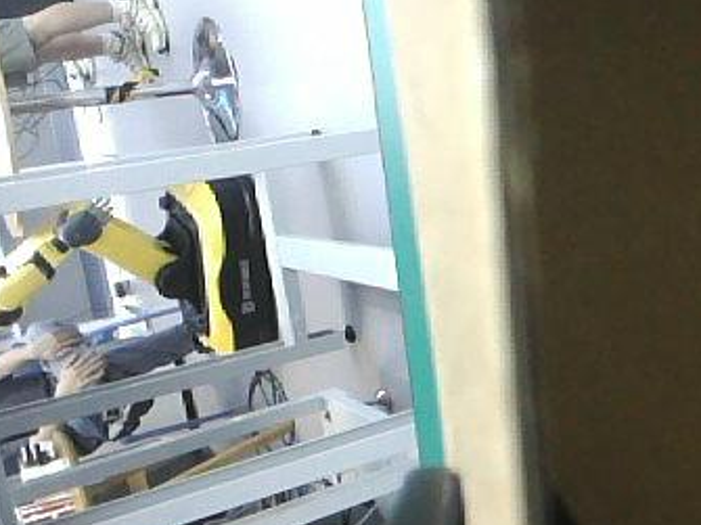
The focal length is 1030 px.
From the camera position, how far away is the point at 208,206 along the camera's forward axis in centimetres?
337.1

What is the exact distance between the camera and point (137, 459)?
9.590 feet

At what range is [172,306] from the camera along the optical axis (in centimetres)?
379.8

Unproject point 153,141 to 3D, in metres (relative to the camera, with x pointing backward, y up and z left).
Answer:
(-4.102, 0.467, 0.747)

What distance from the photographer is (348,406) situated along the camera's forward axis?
9.728 feet

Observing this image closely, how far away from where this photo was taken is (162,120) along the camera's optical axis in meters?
3.986

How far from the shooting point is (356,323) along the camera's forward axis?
310.9 cm

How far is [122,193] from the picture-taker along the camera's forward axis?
1840 millimetres

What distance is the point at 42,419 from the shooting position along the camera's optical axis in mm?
3058

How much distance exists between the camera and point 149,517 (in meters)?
1.826
